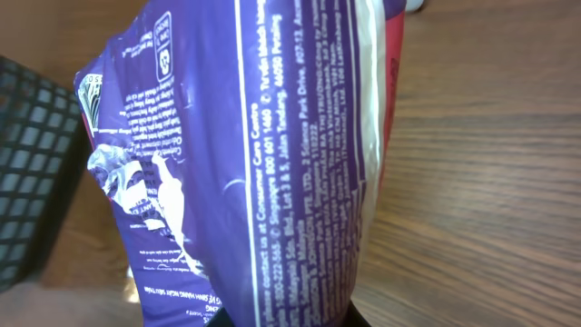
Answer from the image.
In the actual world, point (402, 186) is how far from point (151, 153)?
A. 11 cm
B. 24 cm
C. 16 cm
B
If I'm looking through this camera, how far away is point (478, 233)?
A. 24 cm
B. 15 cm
A
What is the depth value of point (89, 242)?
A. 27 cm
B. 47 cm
B
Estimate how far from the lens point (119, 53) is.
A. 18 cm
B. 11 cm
B
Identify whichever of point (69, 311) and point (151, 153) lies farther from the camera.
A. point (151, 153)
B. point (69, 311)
B
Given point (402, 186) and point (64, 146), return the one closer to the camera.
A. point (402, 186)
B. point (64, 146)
A
